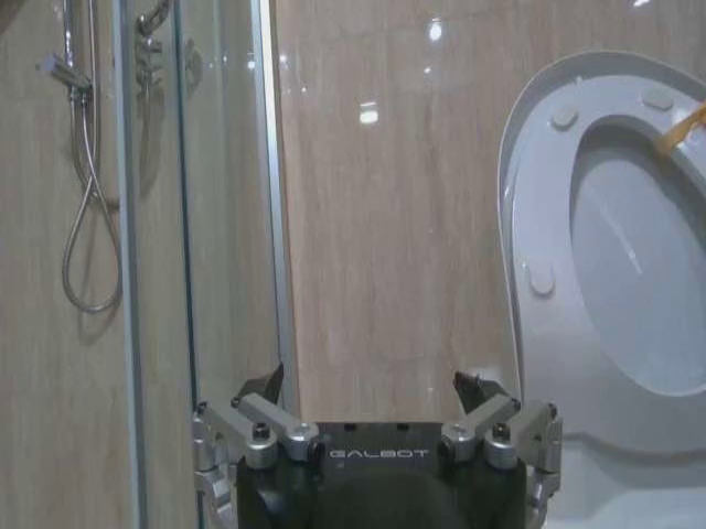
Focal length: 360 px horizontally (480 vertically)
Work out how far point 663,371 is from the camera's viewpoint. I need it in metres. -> approx. 0.488m
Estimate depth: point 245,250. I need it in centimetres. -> approx. 72.6cm
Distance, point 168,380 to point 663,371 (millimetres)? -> approx. 650mm
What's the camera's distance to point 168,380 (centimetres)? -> approx. 43.1cm
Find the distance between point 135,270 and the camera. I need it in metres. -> approx. 0.414m
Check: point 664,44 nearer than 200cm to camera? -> yes
